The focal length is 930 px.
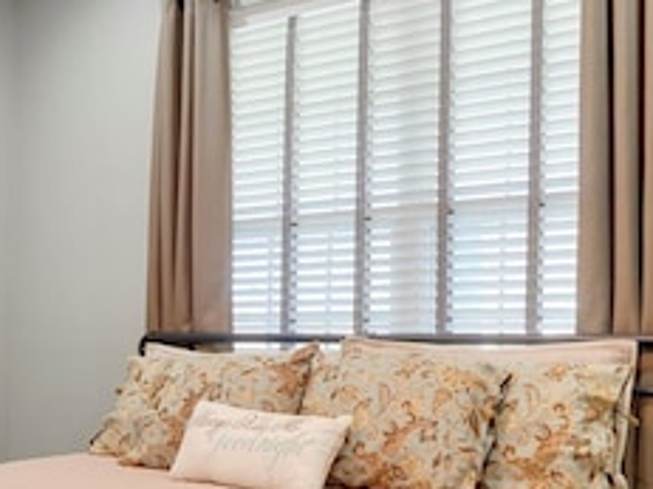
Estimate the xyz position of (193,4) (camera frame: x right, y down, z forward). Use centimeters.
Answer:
(-49, -85, 346)

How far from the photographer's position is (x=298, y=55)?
339 cm

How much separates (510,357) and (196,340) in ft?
3.93

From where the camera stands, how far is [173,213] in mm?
3423

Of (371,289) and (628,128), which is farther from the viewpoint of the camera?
(371,289)

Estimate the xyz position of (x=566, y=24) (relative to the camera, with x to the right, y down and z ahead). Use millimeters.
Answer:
(688, -626, 2867)

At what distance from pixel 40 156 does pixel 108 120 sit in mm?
425

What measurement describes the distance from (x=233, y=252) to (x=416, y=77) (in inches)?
35.8

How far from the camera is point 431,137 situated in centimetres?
307

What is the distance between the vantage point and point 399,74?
315cm

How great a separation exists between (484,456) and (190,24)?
1.97 metres

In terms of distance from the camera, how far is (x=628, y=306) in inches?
100

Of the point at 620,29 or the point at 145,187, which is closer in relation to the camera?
the point at 620,29

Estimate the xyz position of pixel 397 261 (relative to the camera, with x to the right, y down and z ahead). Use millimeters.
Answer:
(227, 64, 3110)

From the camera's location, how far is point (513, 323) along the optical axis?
2850mm

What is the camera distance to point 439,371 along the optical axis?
7.87ft

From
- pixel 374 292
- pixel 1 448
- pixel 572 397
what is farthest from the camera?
pixel 1 448

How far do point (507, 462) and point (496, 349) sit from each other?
446mm

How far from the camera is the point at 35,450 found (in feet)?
12.6

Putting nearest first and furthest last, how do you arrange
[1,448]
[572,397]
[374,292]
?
[572,397]
[374,292]
[1,448]

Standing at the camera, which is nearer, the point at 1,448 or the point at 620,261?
the point at 620,261

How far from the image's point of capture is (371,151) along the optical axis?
3.19m

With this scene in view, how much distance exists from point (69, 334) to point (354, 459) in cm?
188
